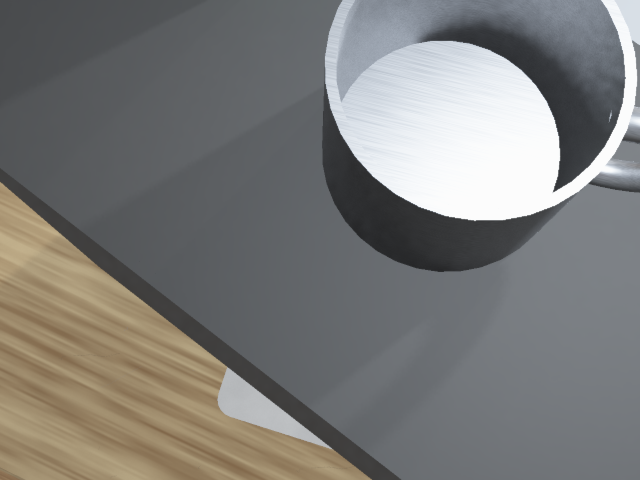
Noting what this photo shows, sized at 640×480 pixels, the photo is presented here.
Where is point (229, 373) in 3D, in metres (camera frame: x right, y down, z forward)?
(-0.069, 0.102, 0.793)

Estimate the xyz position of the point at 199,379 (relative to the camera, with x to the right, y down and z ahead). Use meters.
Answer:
(-0.092, 0.107, 0.795)

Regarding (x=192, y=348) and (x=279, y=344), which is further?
(x=192, y=348)

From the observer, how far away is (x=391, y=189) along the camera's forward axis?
0.895 feet

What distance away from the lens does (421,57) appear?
1.183 ft

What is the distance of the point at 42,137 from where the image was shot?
0.36 meters

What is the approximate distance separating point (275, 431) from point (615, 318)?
0.47 metres

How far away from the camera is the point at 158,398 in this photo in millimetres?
792

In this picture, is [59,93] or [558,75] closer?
[558,75]

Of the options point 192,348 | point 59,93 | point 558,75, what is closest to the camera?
point 558,75

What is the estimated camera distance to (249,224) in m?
0.35

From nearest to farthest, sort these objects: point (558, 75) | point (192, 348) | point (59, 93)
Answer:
point (558, 75) < point (59, 93) < point (192, 348)

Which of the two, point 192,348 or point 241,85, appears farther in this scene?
point 192,348

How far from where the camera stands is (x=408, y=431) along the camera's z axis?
1.113ft

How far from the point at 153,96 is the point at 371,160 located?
11.6 cm

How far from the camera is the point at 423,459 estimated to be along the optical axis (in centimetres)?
33.8

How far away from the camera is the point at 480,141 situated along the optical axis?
355mm

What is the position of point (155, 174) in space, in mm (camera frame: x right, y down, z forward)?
(-56, -22, 356)

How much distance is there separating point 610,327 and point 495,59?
99mm

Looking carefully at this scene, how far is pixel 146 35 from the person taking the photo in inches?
14.40

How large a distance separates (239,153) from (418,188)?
6.2 cm

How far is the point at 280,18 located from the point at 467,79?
2.73 inches

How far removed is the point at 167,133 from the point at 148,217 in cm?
3.0
